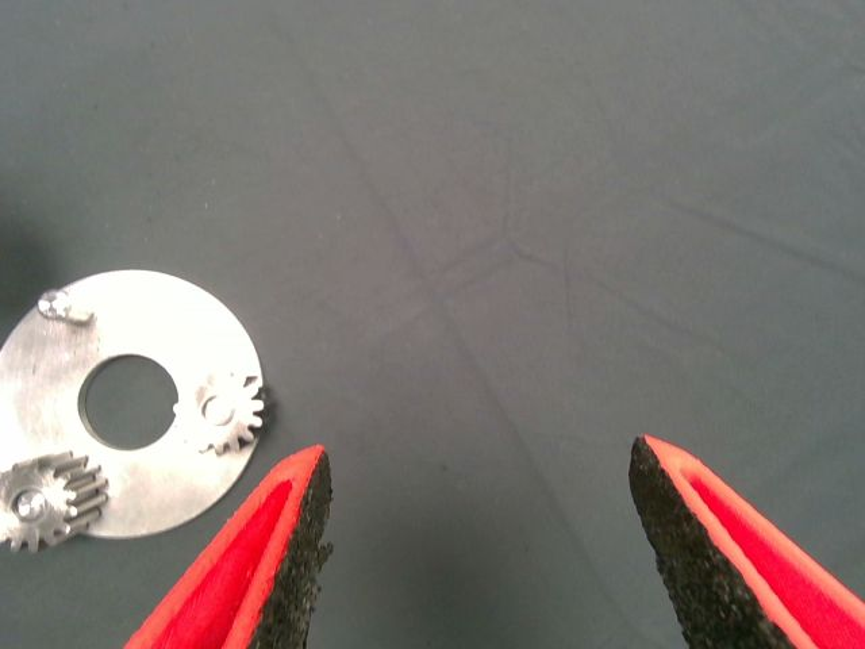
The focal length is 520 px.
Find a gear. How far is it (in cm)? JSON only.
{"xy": [52, 496], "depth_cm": 23.8}
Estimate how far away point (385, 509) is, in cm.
28.7
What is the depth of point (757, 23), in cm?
33.8
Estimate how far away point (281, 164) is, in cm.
29.5
